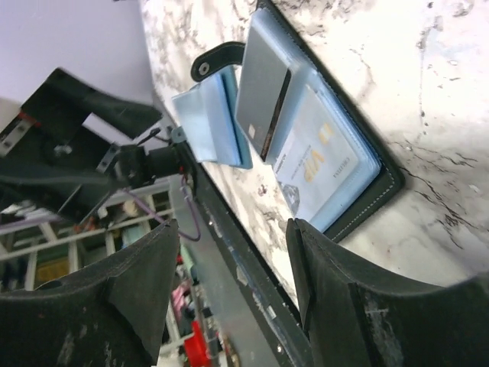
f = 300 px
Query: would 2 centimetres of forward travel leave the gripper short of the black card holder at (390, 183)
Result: no
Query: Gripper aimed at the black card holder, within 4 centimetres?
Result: no
